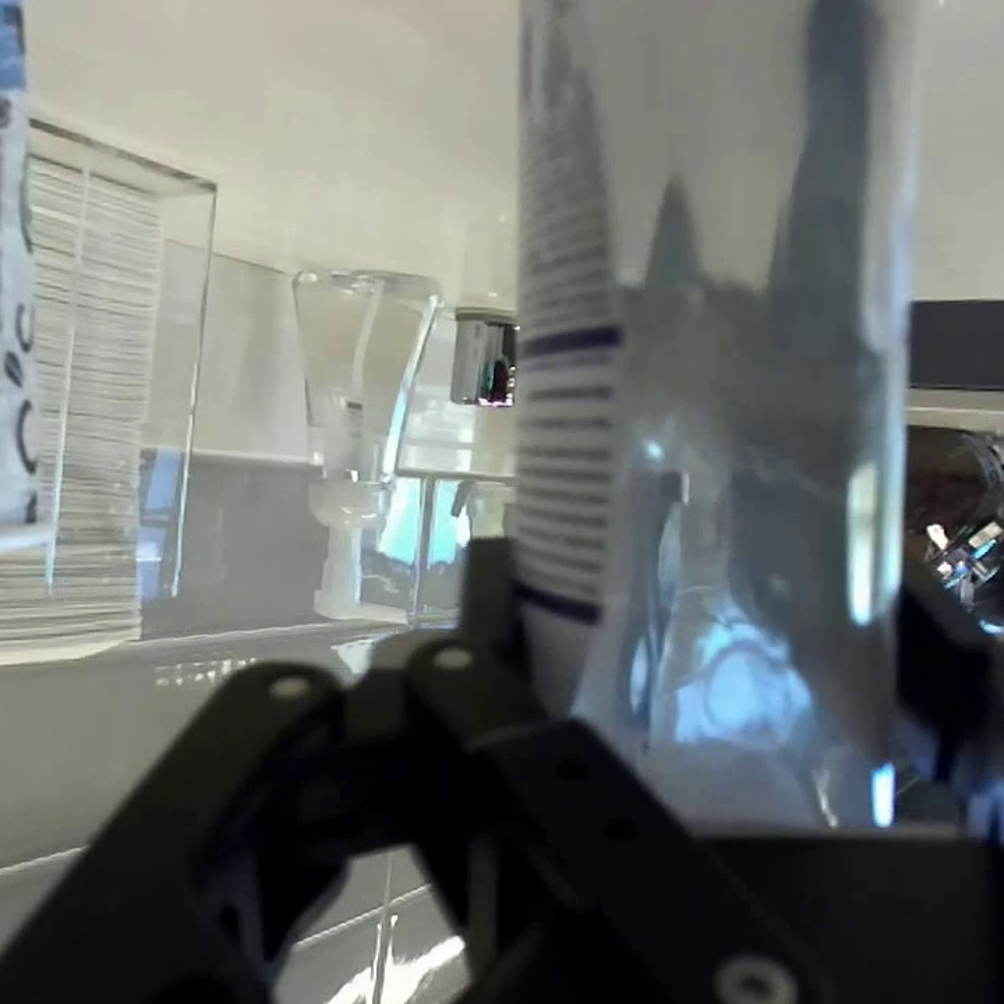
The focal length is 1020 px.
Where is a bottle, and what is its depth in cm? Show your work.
Location: (718, 116)
Endpoints: (515, 410), (904, 417)
Apparent size = √((904 - 515)² + (417 - 410)²) = 389 px
Actual size ≈ 5.2 cm
Depth = focal length · actual size / apparent size = 1020 · 5.2 / 389 = 13.6 cm
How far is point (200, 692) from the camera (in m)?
0.56
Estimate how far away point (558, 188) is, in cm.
13.7
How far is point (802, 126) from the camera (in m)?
0.12
